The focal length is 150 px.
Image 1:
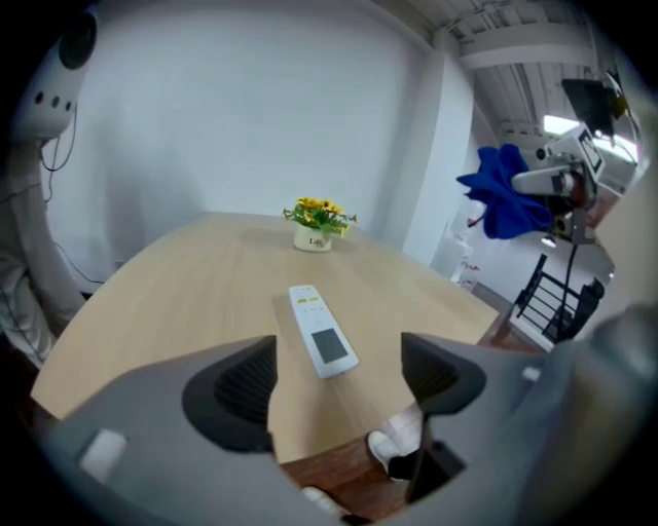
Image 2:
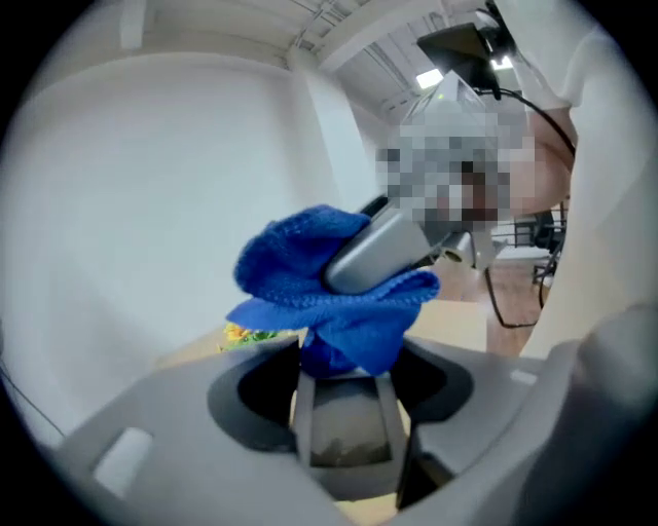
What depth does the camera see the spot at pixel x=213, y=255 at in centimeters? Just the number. 67
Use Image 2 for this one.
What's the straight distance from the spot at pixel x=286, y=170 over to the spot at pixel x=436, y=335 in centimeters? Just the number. 115
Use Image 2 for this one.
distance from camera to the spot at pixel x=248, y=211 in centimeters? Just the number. 79
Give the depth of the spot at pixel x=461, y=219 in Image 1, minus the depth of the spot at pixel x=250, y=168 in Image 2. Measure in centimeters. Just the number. 43
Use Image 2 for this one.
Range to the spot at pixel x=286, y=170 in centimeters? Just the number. 94
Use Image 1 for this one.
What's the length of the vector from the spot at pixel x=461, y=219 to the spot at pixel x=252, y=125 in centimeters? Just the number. 179
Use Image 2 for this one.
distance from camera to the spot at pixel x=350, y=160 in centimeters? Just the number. 102
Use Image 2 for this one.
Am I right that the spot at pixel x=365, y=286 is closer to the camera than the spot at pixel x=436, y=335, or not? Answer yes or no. Yes
